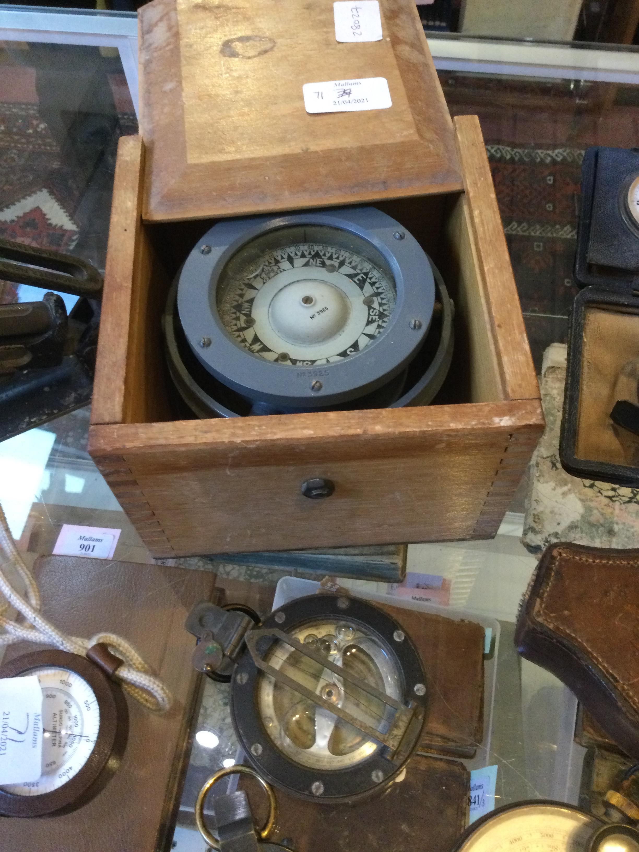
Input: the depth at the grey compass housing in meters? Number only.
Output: 0.48
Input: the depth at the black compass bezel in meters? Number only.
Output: 0.47
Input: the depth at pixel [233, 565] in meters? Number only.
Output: 0.57
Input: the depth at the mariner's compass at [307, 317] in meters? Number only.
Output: 0.51
